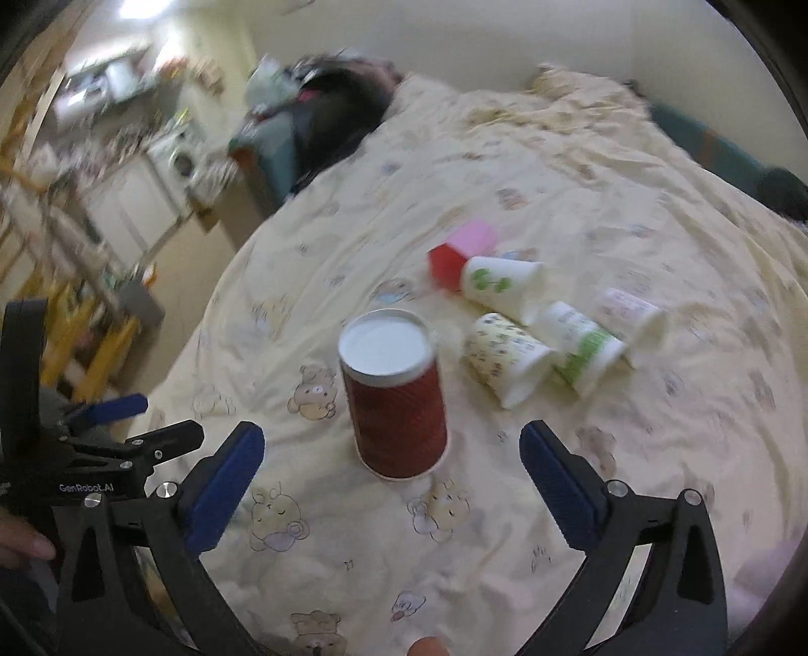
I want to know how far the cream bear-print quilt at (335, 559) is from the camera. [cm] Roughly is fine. 20 centimeters.
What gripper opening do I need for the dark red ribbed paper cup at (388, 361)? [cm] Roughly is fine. 6 centimeters.
